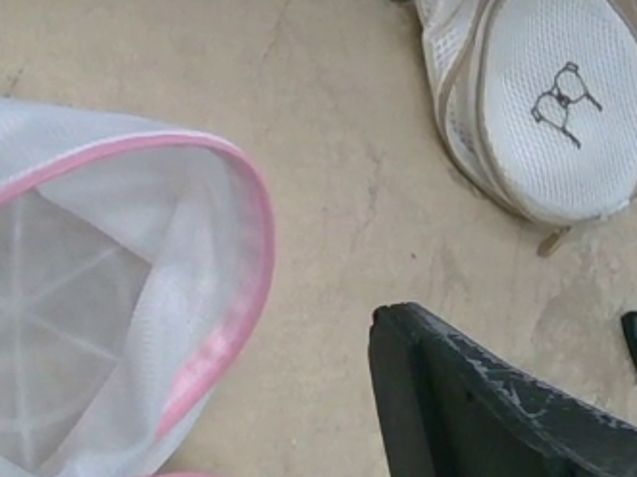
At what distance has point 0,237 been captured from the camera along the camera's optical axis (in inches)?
12.32

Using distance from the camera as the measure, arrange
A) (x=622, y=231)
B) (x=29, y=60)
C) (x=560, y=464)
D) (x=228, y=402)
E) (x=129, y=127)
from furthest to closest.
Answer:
(x=622, y=231) → (x=228, y=402) → (x=29, y=60) → (x=129, y=127) → (x=560, y=464)

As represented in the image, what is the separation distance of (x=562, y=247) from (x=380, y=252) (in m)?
0.16

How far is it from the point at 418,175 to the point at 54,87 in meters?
0.22

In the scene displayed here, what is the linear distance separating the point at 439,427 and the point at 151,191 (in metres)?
0.21

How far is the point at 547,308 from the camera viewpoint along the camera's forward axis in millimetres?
531

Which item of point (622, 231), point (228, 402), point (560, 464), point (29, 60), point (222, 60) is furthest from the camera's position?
point (622, 231)

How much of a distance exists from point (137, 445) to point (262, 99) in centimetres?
20.8

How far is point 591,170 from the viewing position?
1.724 ft

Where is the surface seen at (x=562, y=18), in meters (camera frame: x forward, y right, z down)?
(0.530, 0.151, -0.139)

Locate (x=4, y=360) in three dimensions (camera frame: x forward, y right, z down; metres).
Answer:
(0.307, -0.120, 0.047)

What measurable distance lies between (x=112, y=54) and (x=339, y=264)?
0.15 meters

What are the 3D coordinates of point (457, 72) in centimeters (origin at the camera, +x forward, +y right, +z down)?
(47.7, 7.7, -9.5)

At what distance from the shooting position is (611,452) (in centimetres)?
9.0

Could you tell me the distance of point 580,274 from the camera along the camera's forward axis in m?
0.56

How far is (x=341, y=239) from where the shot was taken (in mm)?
432

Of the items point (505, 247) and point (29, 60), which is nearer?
point (29, 60)

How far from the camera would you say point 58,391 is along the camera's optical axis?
1.043 ft

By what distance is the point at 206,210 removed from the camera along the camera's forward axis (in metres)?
0.31

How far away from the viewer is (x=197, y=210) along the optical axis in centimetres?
31.4

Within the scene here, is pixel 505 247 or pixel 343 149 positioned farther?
pixel 505 247

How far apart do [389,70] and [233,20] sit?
0.355 ft
